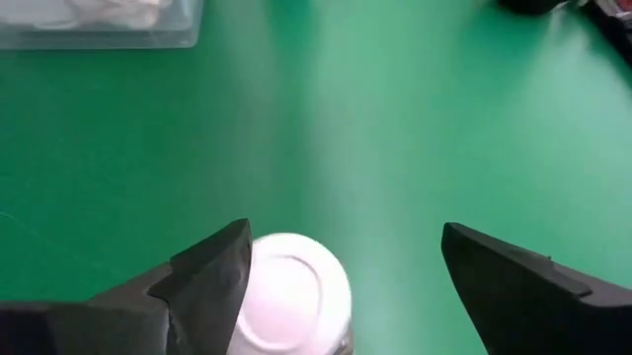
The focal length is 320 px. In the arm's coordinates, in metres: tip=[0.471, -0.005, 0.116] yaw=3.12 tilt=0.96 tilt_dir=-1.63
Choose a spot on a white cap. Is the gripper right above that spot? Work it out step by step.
White cap: pixel (310, 281)
Where the gripper would land: (325, 312)
Gap right in the image ≈ -0.013 m
Gap up in the image ≈ -0.012 m, ignoring height (the point only appears above the landing spot because of the viewpoint)
Image right, in the arm's axes = (cos(yaw), sin(yaw)) = (cos(3.12), sin(3.12)) = (-1.000, 0.022)
Image up, in the arm's axes = (-sin(yaw), cos(yaw)) = (-0.022, -1.000)
Move = gap right × image right + gap up × image up = -0.013 × (-1.000, 0.022) + (-0.012) × (-0.022, -1.000) = (0.013, 0.012) m
Target = tip + move = (0.471, -0.005) + (0.013, 0.012) = (0.484, 0.007) m
Distance to move = √(0.013² + 0.012²) = 0.018 m
Lined up (within 0.02 m)? 0.018 < 0.02, so yes
